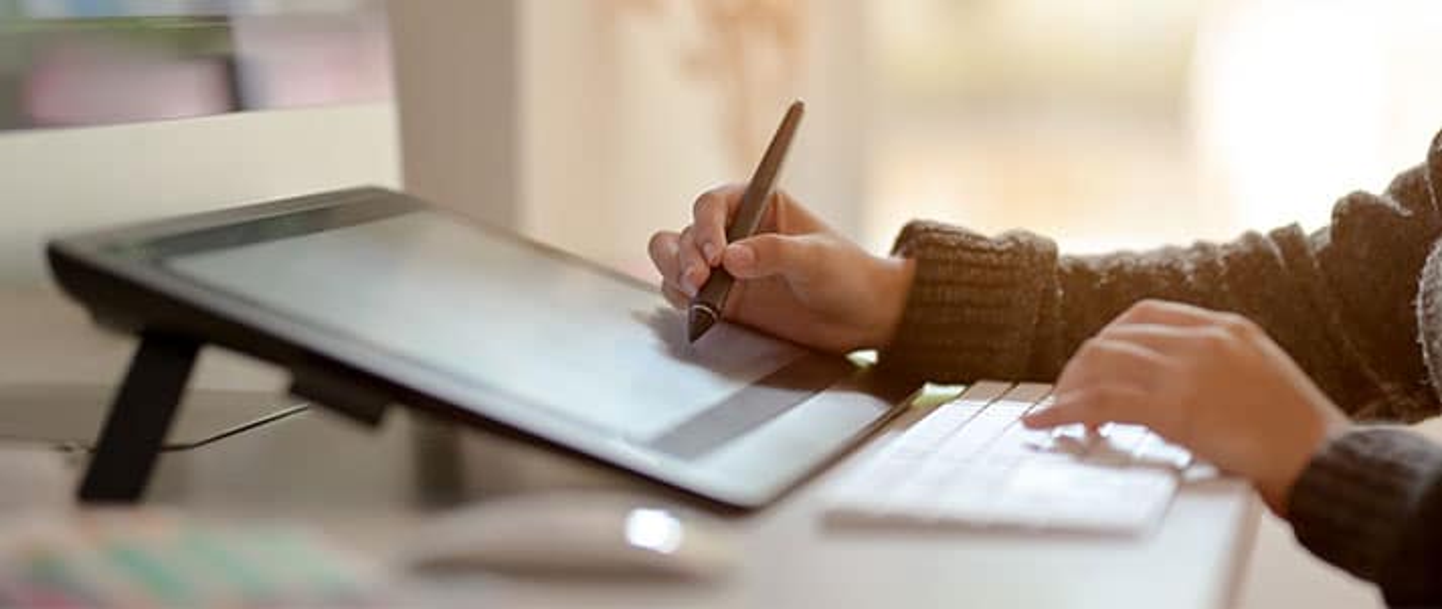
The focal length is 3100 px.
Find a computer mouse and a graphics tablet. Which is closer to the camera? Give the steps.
Computer mouse: at (575, 537), depth ≈ 106.8 cm
Graphics tablet: at (480, 334), depth ≈ 131.0 cm
Depths: 106.8 < 131.0
Closer to the camera: computer mouse
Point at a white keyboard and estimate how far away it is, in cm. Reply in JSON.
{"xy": [1010, 472], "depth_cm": 124.7}
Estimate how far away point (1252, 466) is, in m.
1.257
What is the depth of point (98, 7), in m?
1.408
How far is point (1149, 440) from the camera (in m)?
1.319
